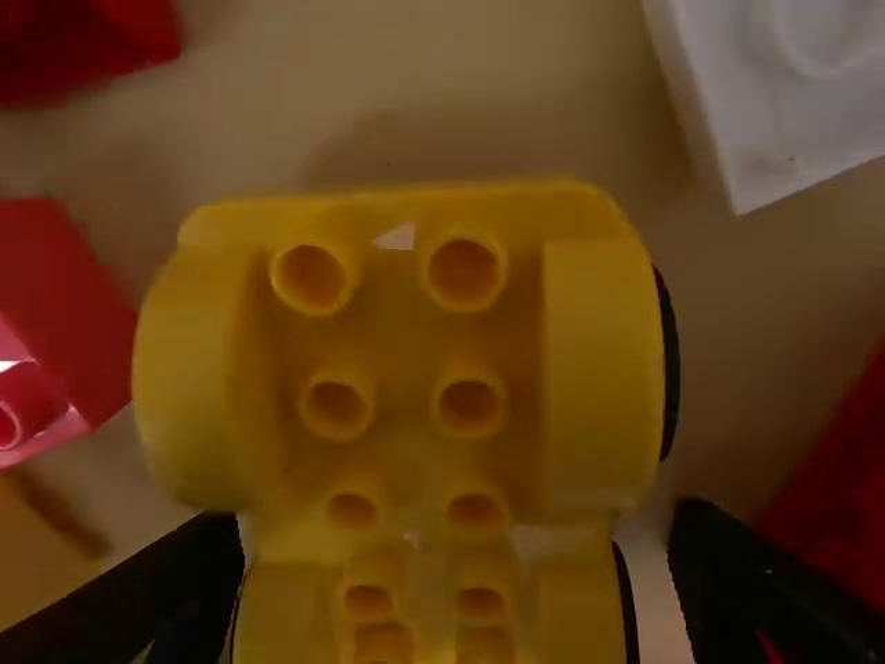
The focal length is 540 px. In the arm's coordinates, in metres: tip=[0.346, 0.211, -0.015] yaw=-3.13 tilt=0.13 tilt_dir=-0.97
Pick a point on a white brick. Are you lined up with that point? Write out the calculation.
White brick: pixel (775, 98)
Spot straight below the gripper: (457, 533)
Error right in the image ~ 0.037 m
Error up in the image ~ 0.070 m
Image right, in the arm's axes = (cos(yaw), sin(yaw)) = (cos(-3.13), sin(-3.13)) = (-1.000, -0.012)
Image up, in the arm's axes = (-sin(yaw), cos(yaw)) = (0.012, -1.000)
Move = error right * image right + error up * image up = 0.037 * (-1.000, -0.012) + 0.070 * (0.012, -1.000) = (-0.036, -0.070) m
Target = tip + move = (0.346, 0.211) + (-0.036, -0.070) = (0.310, 0.141) m
Distance to move = sqrt((-0.036)**2 + (-0.070)**2) = 0.079 m
Lined up (within 0.02 m)? 0.079 >= 0.02, so no
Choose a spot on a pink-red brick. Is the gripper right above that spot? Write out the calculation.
Pink-red brick: pixel (69, 320)
Spot straight below the gripper: (457, 533)
Error right in the image ~ -0.056 m
Error up in the image ~ 0.041 m
Image right, in the arm's axes = (cos(yaw), sin(yaw)) = (cos(-3.13), sin(-3.13)) = (-1.000, -0.012)
Image up, in the arm's axes = (-sin(yaw), cos(yaw)) = (0.012, -1.000)
Move = error right * image right + error up * image up = -0.056 * (-1.000, -0.012) + 0.041 * (0.012, -1.000) = (0.056, -0.040) m
Target = tip + move = (0.346, 0.211) + (0.056, -0.040) = (0.402, 0.171) m
Distance to move = sqrt(0.056**2 + (-0.040)**2) = 0.069 m
Lined up (within 0.02 m)? 0.069 >= 0.02, so no
